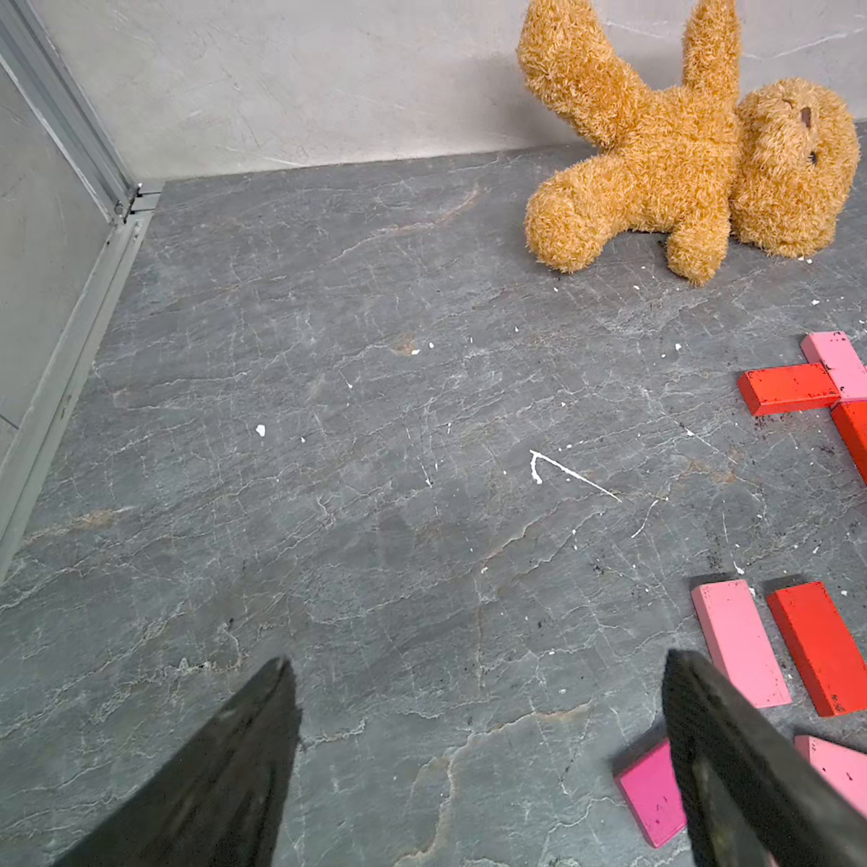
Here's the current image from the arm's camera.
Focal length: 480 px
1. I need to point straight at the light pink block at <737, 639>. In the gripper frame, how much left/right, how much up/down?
140 millimeters to the right / 135 millimeters down
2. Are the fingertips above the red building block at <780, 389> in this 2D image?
no
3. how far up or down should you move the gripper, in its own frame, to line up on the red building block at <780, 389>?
55 millimeters down
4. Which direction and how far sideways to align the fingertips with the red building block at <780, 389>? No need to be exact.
217 millimeters to the right
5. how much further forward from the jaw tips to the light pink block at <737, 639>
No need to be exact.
122 millimeters
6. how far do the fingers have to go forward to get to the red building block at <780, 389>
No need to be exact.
259 millimeters
